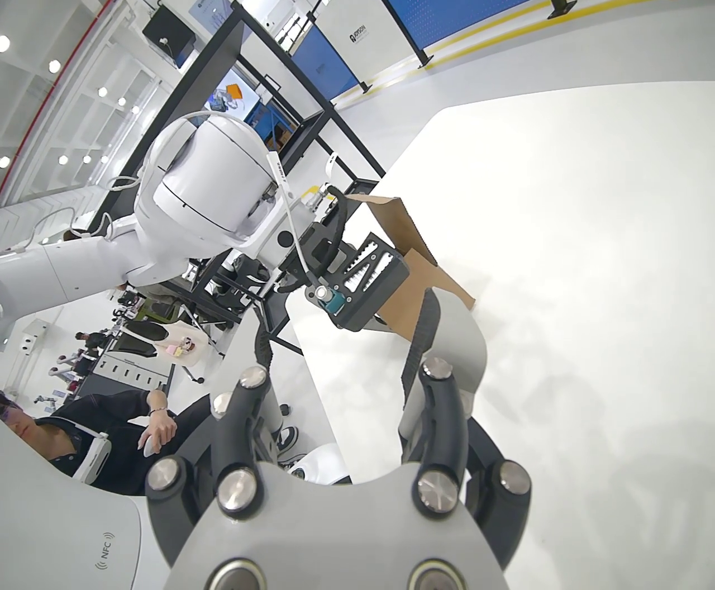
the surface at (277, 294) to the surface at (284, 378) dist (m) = 0.489
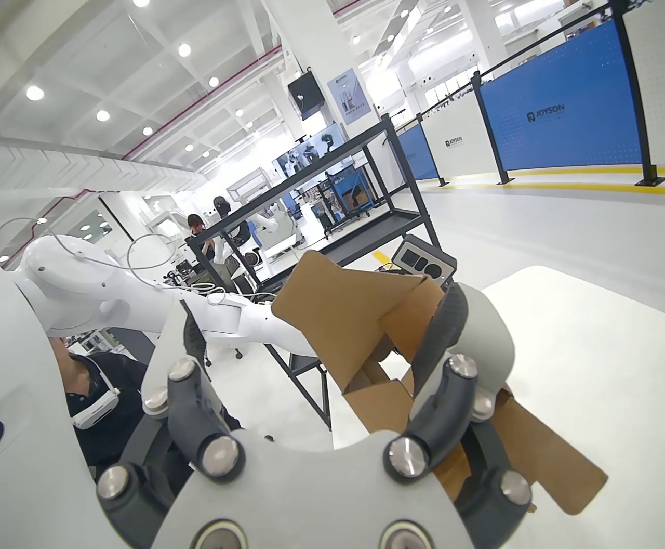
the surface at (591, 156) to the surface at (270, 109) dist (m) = 5.549
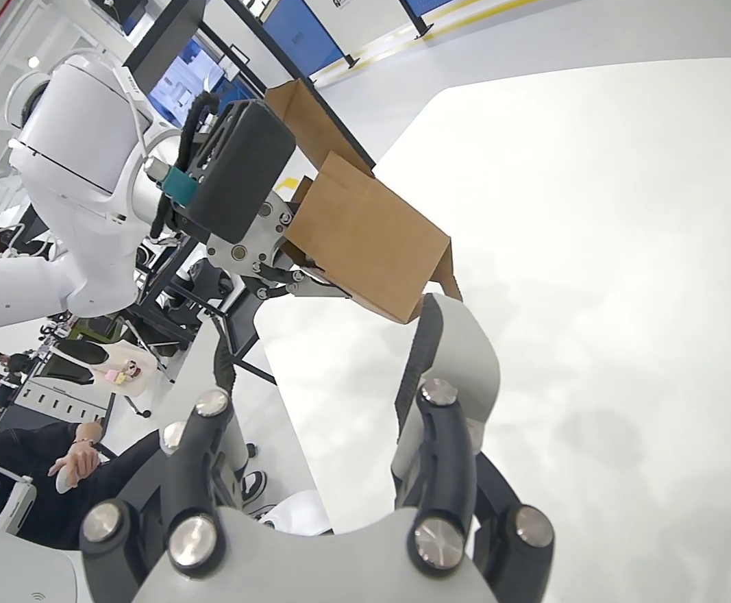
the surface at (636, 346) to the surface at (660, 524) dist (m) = 0.115
